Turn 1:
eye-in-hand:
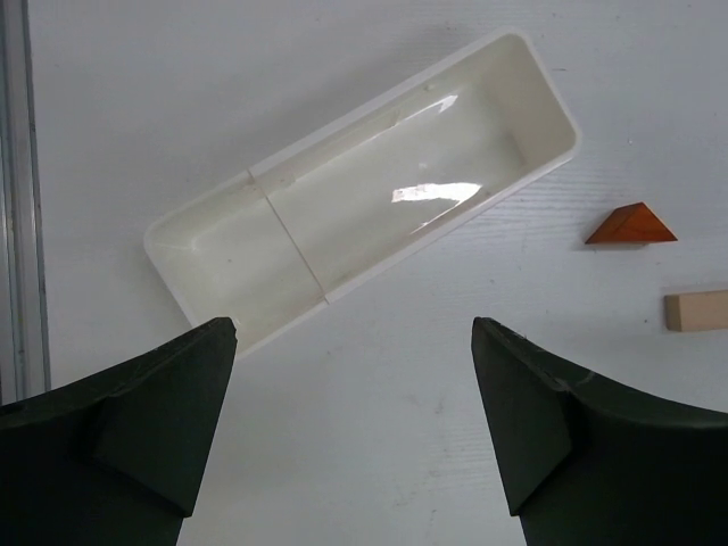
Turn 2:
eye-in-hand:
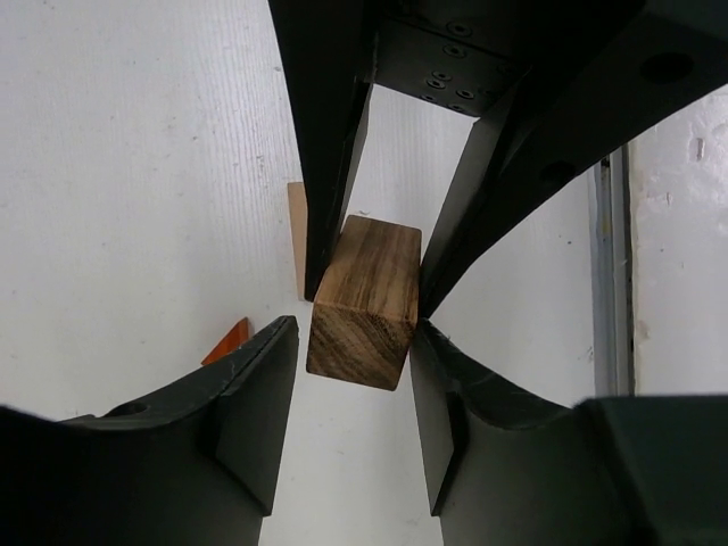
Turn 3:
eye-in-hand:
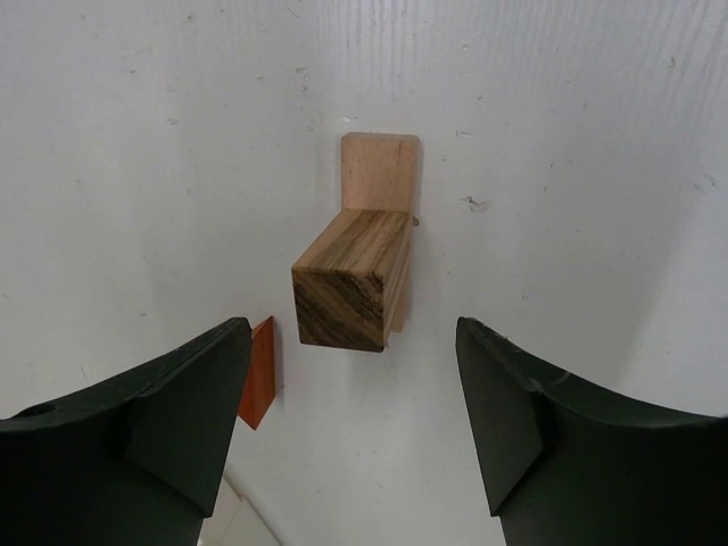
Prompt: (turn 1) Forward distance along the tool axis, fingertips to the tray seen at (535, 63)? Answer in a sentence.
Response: Measured along the approach axis, the fingertips are short of the tray seen at (535, 63) by 210 millimeters.

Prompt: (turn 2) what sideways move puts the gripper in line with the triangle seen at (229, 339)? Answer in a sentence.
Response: The lateral move that lines the hand up with the triangle seen at (229, 339) is 96 millimeters left.

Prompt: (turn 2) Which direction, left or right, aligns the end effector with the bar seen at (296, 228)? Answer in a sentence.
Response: Measured against the claw, the bar seen at (296, 228) lies left.

